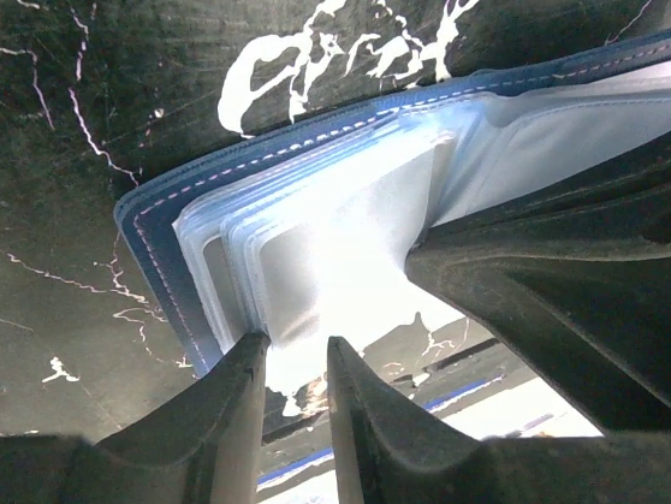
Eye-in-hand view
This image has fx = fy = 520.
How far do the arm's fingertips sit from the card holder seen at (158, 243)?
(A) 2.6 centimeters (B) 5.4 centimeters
B
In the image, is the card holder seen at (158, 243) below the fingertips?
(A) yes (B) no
B
